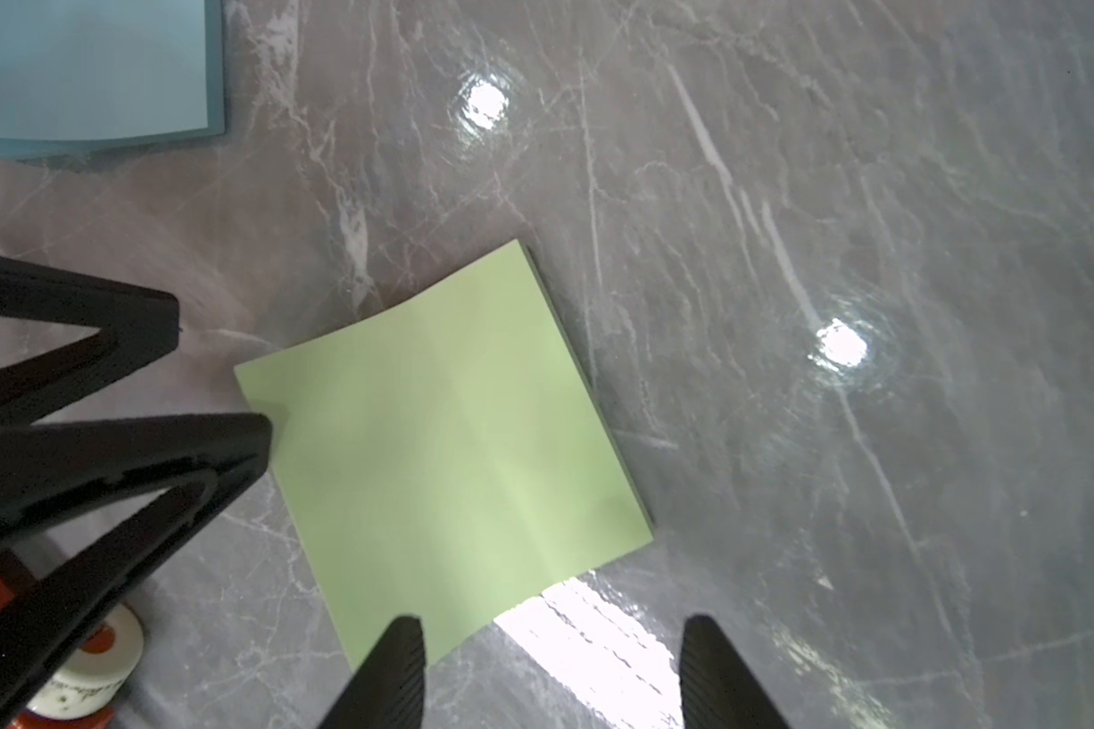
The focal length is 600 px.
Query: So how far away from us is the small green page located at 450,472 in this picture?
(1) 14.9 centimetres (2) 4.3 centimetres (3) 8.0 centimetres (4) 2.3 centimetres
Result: 1
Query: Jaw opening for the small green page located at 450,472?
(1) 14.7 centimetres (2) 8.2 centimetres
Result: 2
